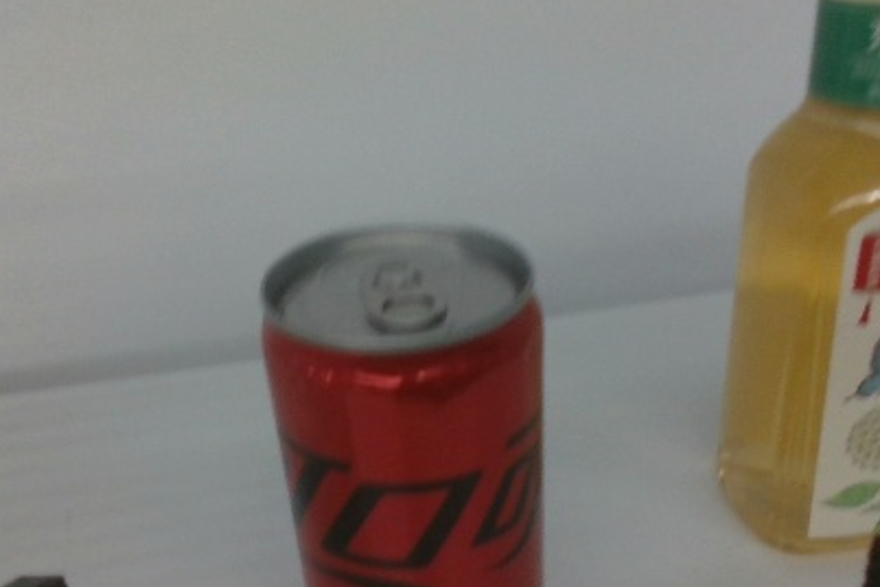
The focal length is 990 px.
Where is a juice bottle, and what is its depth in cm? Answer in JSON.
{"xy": [865, 279], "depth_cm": 27.5}
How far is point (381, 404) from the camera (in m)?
0.179
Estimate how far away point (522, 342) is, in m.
0.187
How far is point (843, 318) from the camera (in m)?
0.283
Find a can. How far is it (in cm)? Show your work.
Position in the image: (410, 539)
Endpoints: (291, 508), (540, 501)
Size in the image = √((540 − 291)² + (508 − 501)²) = 249 px
Physical size ≈ 5.3 cm
Distance = focal length × physical size ÷ size in the image = 990 × 5.3 ÷ 249 = 21.1 cm
